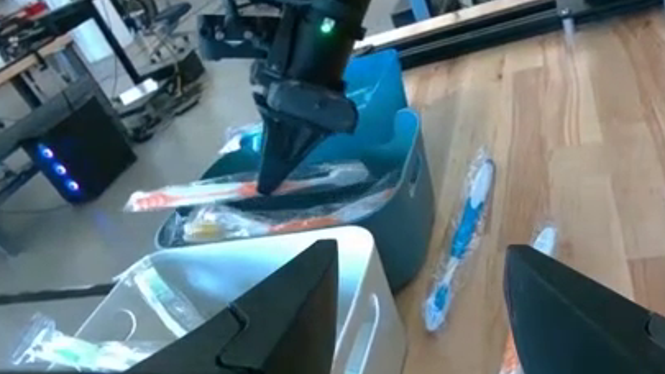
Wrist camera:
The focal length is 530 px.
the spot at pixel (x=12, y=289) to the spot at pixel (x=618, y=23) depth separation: 217 cm.
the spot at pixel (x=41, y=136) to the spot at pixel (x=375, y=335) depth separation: 289 cm.
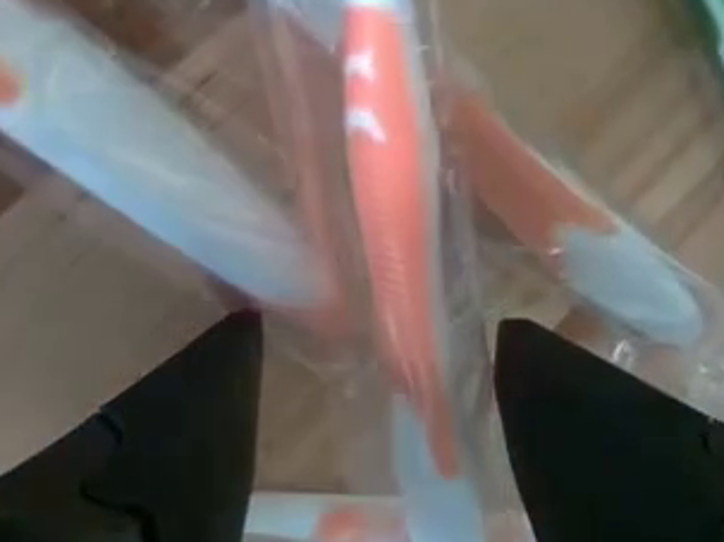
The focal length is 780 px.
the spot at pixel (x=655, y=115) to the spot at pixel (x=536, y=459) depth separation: 4 cm.
